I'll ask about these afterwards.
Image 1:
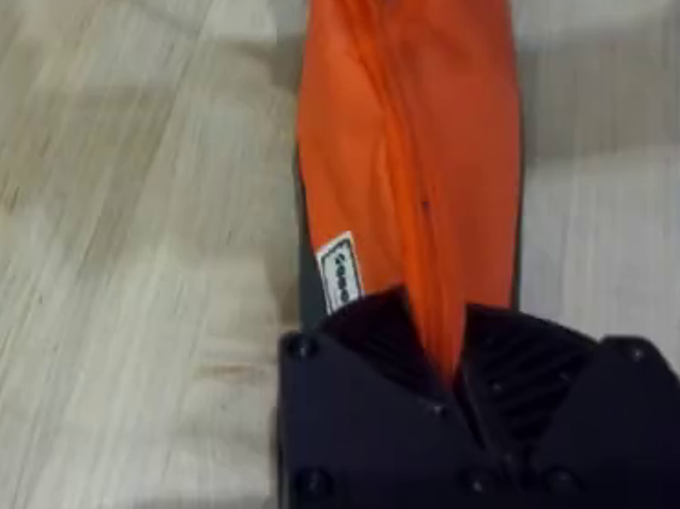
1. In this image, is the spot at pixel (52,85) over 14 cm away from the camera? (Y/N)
Y.
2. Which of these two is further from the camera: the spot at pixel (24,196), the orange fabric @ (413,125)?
The spot at pixel (24,196).
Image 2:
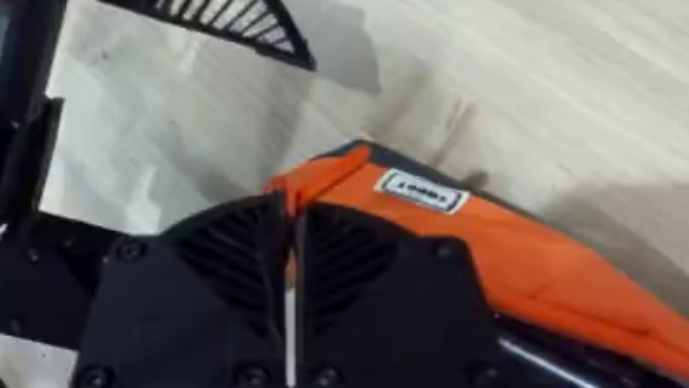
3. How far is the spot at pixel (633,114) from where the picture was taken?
29.7 cm.
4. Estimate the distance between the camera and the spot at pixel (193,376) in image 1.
26.0 cm.
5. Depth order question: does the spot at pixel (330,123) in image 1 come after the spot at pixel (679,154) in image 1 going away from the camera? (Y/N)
N.
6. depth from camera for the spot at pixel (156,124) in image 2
38.9 cm.
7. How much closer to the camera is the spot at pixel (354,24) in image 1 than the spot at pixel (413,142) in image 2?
12.6 cm.
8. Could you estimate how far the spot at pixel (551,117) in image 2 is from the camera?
30.8 cm.
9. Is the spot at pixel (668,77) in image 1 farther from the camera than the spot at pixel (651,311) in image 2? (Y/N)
Y.
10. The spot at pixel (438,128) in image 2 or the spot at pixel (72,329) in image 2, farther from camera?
The spot at pixel (438,128) in image 2.
